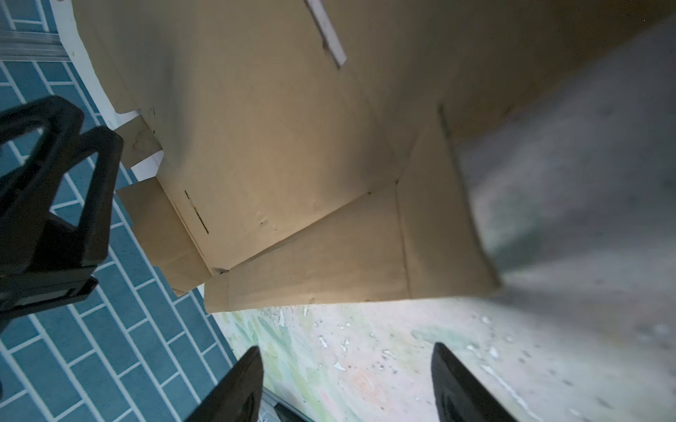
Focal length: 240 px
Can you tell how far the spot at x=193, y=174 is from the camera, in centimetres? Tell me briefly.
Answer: Roughly 25.3 cm from the viewpoint.
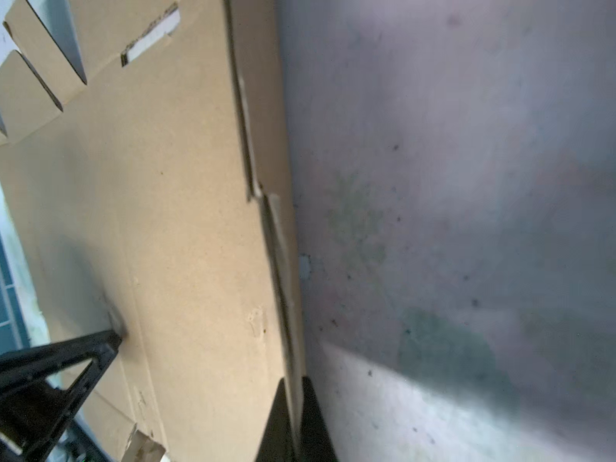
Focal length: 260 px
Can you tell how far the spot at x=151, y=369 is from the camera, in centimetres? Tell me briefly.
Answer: Roughly 18.6 cm from the viewpoint.
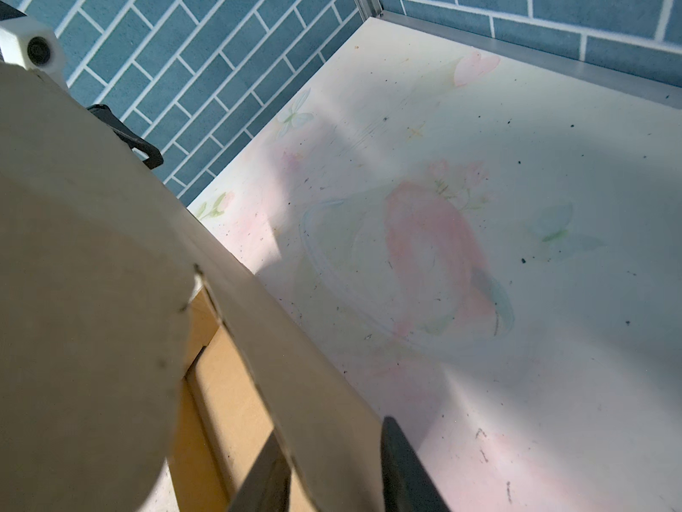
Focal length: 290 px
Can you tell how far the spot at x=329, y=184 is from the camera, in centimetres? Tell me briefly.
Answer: Roughly 40.4 cm from the viewpoint.
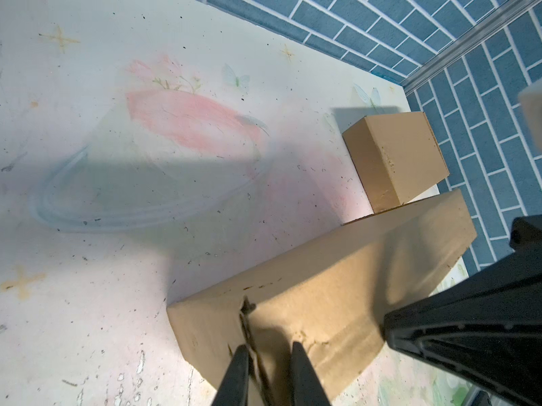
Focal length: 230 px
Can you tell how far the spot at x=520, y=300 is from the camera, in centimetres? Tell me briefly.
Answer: Roughly 9.3 cm from the viewpoint.
